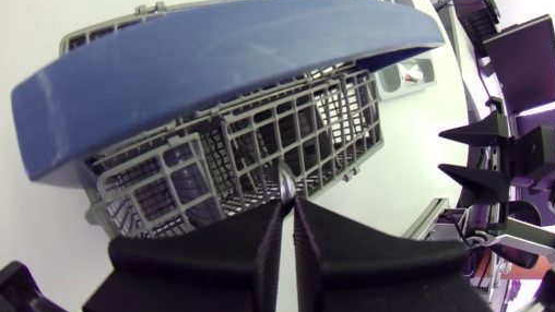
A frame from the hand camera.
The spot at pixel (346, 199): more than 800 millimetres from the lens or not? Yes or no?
no

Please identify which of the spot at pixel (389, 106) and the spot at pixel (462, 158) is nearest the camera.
spot at pixel (389, 106)

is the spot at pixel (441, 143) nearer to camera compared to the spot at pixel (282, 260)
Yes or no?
no

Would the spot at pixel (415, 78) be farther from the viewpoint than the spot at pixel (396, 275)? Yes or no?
yes

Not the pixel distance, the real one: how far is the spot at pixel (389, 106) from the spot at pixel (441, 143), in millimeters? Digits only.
257

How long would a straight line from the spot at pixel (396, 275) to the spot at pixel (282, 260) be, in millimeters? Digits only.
273

